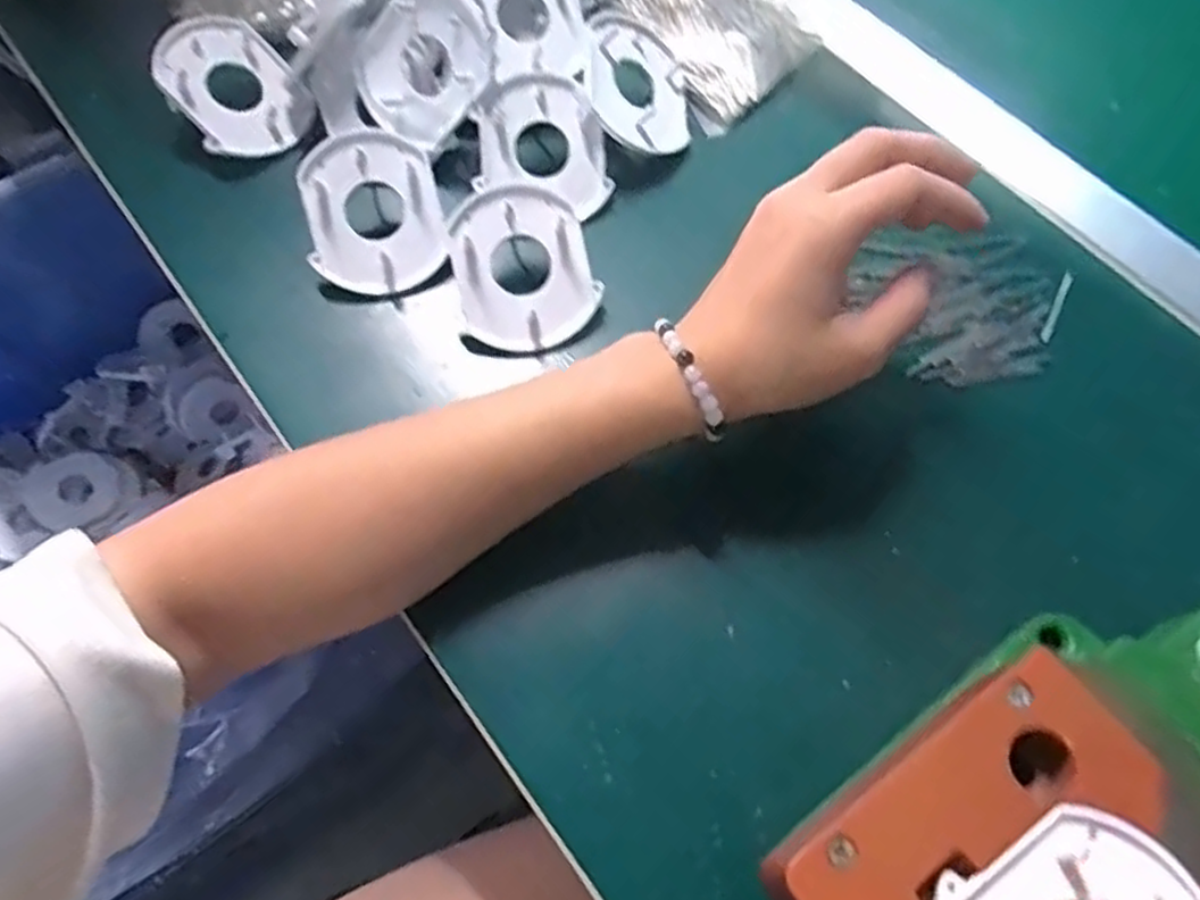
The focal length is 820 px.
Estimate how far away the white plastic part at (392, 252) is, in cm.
36.9
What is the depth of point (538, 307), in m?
0.354
